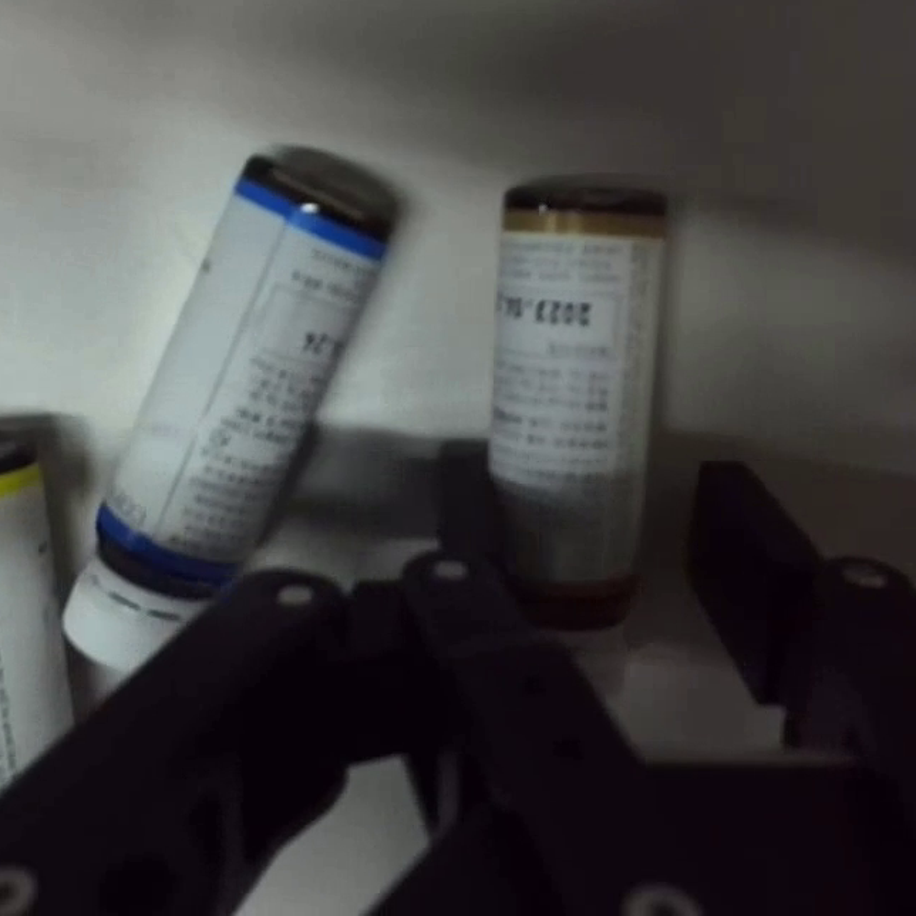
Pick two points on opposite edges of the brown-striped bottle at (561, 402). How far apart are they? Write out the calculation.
Actual size ≈ 2.4 cm
Edges: (491, 398), (653, 409)
Apparent size = √((653 − 491)² + (409 − 398)²) = 162 px
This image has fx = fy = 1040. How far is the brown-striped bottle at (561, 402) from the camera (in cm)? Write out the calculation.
Depth = focal length × actual size / apparent size = 1040 × 2.4 / 162 = 15.4 cm
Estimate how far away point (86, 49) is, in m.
0.160
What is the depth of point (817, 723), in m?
0.117
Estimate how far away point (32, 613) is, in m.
0.163
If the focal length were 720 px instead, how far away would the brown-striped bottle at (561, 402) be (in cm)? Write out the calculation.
Depth = focal length × actual size / apparent size = 720 × 2.4 / 162 = 10.7 cm
